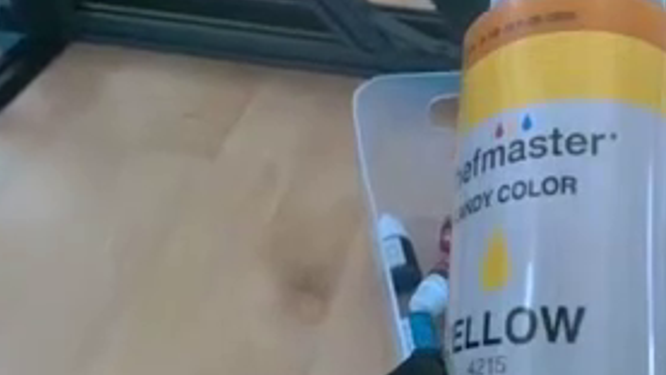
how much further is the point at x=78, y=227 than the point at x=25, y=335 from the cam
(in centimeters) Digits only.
5.8

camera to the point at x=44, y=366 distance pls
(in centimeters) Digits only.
36.0

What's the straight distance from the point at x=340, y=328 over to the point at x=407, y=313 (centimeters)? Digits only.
3.9

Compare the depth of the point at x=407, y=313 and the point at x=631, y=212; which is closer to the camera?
point at x=631, y=212

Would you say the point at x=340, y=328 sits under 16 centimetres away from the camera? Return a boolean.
False

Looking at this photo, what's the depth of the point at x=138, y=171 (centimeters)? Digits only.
46.9

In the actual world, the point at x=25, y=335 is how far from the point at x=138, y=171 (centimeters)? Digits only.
12.4

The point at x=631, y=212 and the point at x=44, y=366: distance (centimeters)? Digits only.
32.5

